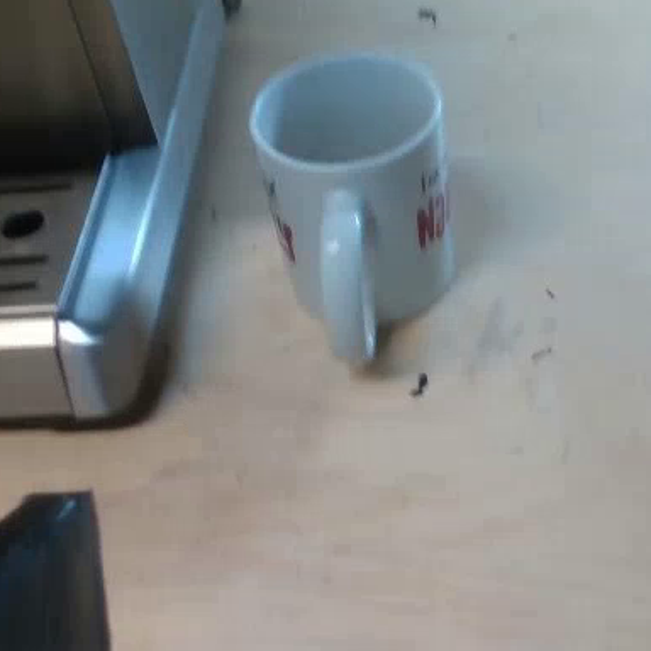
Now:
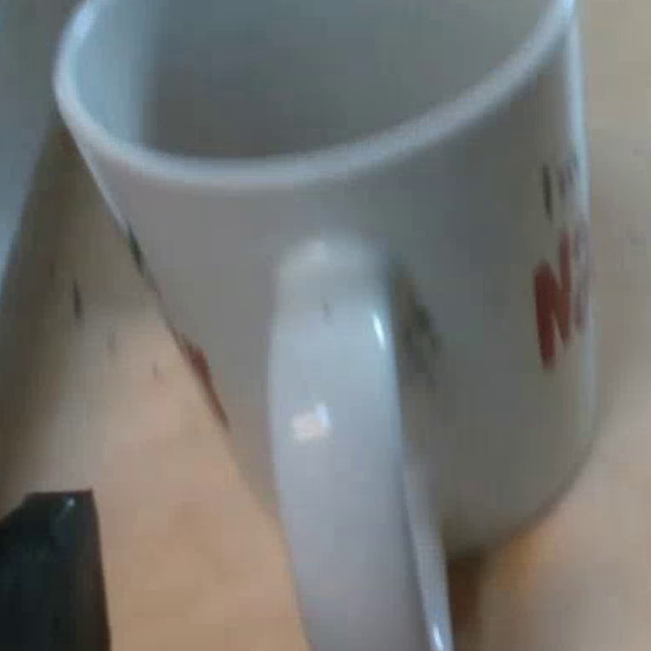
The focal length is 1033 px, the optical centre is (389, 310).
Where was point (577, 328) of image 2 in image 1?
[437, 236]
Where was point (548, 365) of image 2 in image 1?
[423, 249]
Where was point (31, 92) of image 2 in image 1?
[197, 106]
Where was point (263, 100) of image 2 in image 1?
[319, 131]
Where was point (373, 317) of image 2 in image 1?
[356, 217]
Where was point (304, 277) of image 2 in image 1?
[334, 203]
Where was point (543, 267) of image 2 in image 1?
[421, 210]
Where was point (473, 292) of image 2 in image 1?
[393, 215]
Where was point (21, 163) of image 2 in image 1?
[193, 142]
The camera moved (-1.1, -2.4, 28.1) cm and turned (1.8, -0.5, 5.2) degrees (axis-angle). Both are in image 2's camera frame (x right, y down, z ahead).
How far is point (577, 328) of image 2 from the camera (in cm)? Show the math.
In image 1: (437, 236)
Lens distortion: small
Without the rotation = (437, 236) rotated by (-1.8, 0.5, -5.2) degrees = (441, 264)
Disparity in x = 441 − 577 = -136 px
Pixels from centre = 441 − 389 = 52 px
Depth = (focal length × move right − pixels from centre × move ahead) ÷ disparity = (1033 × (-1.1) − 52 × 28.1) ÷ (-136) = (-1136.3 − 1461.2) ÷ (-136) = -2597.5 ÷ (-136) = 19.1 cm
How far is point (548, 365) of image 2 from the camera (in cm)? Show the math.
In image 1: (423, 249)
Lens distortion: small
Without the rotation = (423, 249) rotated by (-1.8, 0.5, -5.2) degrees = (428, 278)
Disparity in x = 428 − 548 = -120 px
Pixels from centre = 428 − 389 = 39 px
Depth = (focal length × move right − pixels from centre × move ahead) ÷ disparity = (1033 × (-1.1) − 39 × 28.1) ÷ (-120) = (-1136.3 − 1095.9) ÷ (-120) = -2232.2 ÷ (-120) = 18.6 cm
